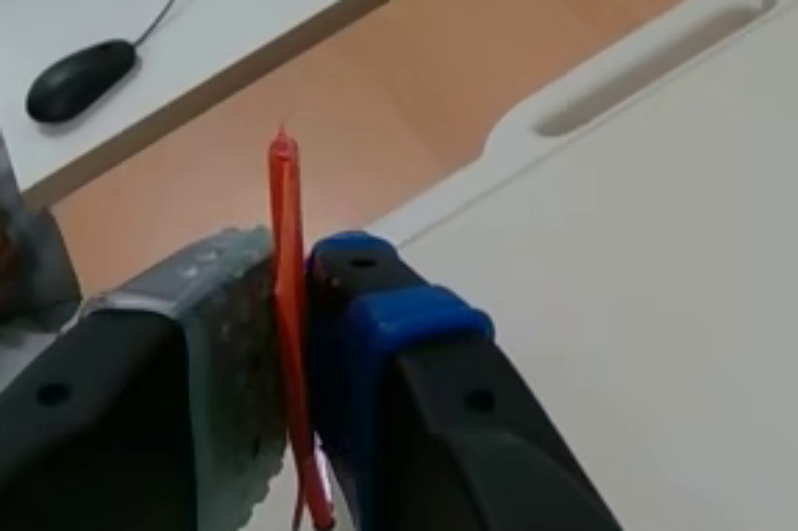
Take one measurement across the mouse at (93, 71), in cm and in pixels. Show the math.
Physical size ≈ 10.0 cm
Edges: (31, 113), (131, 46)
Apparent size = sqrt((131 - 31)^2 + (113 - 46)^2) = 120 px
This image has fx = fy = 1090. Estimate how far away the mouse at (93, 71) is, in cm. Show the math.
Distance from the camera = focal length * physical size / apparent size = 1090 * 10.0 / 120 = 90.8 cm
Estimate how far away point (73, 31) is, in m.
1.014
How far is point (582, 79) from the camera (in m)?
0.424
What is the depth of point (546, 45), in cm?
78.2
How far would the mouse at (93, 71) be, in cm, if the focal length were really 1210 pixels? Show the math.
Distance from the camera = focal length * physical size / apparent size = 1210 * 10.0 / 120 = 100.8 cm
